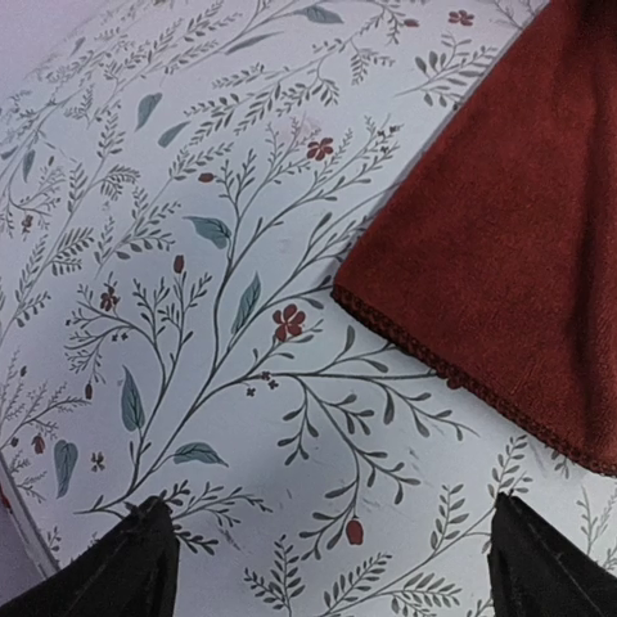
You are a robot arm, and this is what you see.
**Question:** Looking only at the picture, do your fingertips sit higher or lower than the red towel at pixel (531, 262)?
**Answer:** lower

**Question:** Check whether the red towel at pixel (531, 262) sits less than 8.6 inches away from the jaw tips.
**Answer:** yes

